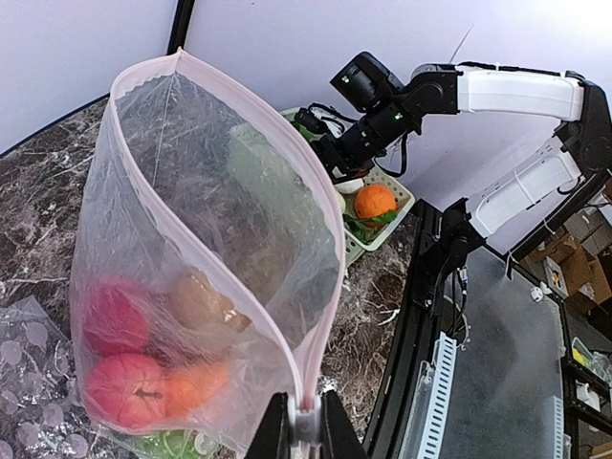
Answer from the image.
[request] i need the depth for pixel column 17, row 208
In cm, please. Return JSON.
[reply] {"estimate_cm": 35.7}
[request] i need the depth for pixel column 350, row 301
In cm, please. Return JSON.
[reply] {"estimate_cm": 48.1}
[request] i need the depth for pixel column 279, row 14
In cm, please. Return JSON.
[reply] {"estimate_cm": 60.1}
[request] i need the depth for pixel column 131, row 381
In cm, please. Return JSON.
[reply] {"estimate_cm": 19.9}
